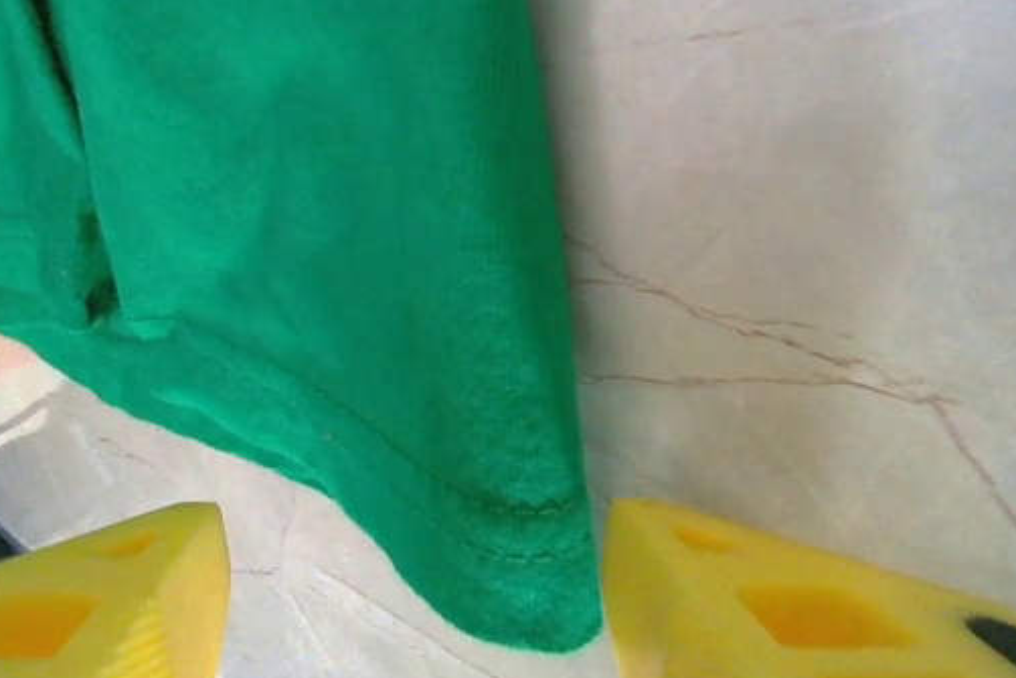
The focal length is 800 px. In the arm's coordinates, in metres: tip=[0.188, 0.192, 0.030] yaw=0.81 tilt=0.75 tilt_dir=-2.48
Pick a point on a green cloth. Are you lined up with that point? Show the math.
Green cloth: pixel (191, 7)
Where the gripper would land if lowered straight down: (476, 491)
Offset right in the image ≈ -0.056 m
Offset up in the image ≈ 0.057 m
Image right, in the arm's axes = (cos(yaw), sin(yaw)) = (cos(0.81), sin(0.81)) = (0.689, 0.724)
Image up, in the arm's axes = (-sin(yaw), cos(yaw)) = (-0.724, 0.689)
Move = offset right × image right + offset up × image up = -0.056 × (0.689, 0.724) + 0.057 × (-0.724, 0.689) = (-0.080, -0.001) m
Goal = tip + move = (0.188, 0.192) + (-0.080, -0.001) = (0.108, 0.191) m
Length of the move = √((-0.080)² + (-0.001)²) = 0.080 m
Lined up (within 0.02 m)? 0.080 ≥ 0.02, so no
